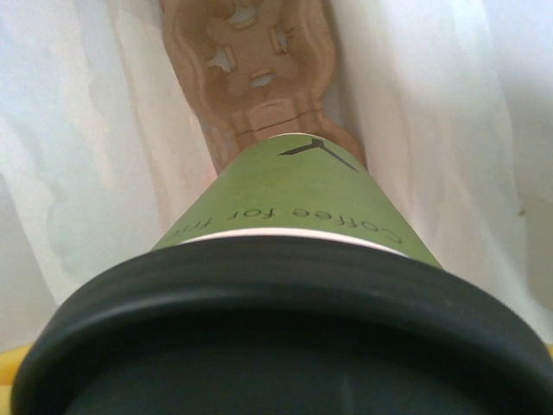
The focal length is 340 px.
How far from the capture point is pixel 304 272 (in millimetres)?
51

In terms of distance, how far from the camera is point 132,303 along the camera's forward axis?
5.1 cm

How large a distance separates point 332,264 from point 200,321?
0.073ft

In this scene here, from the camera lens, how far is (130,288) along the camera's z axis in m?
0.05

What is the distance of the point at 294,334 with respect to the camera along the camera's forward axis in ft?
0.17

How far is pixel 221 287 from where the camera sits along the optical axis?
5.0cm

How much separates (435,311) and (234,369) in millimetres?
31

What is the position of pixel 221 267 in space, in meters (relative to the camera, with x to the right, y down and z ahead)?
(-0.008, 0.009, 0.053)

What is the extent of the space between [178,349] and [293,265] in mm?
22

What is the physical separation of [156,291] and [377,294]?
3.3cm

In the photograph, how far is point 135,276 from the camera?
55mm

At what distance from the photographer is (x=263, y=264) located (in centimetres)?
5.3

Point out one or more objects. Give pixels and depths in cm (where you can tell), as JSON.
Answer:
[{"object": "takeout coffee", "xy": [302, 203]}, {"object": "matte black lid", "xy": [285, 346], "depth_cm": 5.0}, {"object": "cup carrier", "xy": [251, 78]}]

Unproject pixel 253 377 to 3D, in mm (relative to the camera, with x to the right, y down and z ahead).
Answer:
(-3, 24, 48)

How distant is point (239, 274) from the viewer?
0.166ft
